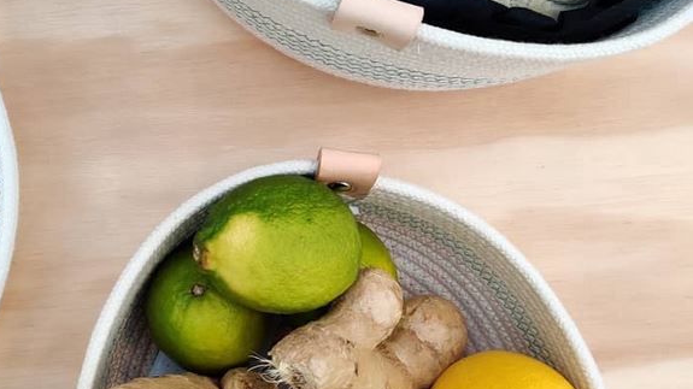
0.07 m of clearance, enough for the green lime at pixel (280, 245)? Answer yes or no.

Yes.

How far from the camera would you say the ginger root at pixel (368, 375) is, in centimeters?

59.1 cm.

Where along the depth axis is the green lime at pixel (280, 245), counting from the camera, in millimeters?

566 mm.

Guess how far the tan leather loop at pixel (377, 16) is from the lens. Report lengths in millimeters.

533 mm.

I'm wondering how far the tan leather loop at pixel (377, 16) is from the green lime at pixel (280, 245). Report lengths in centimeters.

9.6 cm.

